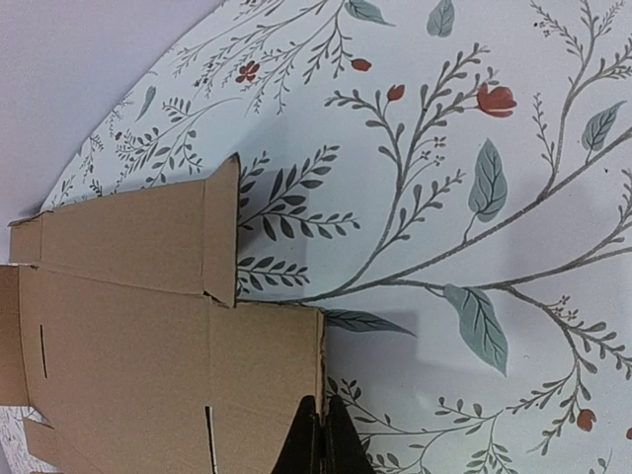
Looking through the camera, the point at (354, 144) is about 13.8 centimeters away.
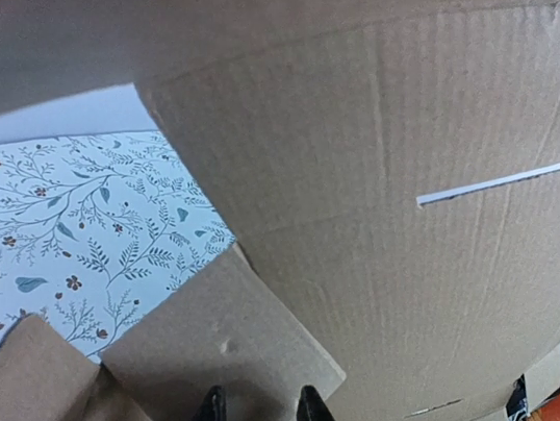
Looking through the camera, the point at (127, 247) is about 38.9 centimeters away.
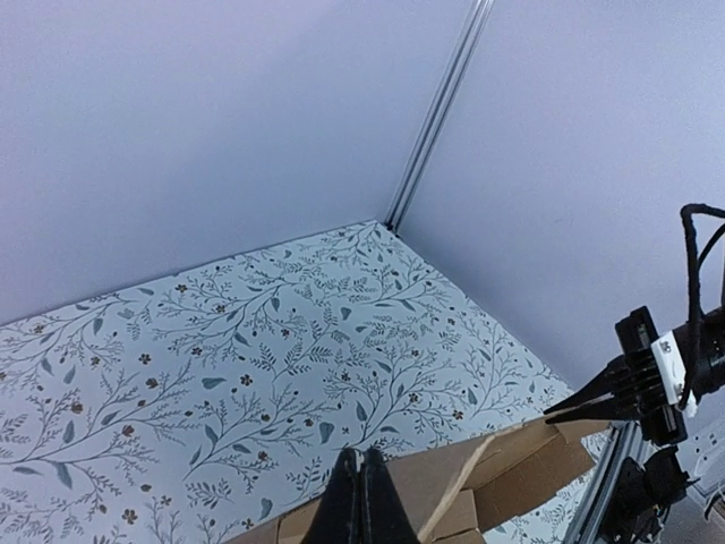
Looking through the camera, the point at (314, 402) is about 49.3 centimeters away.
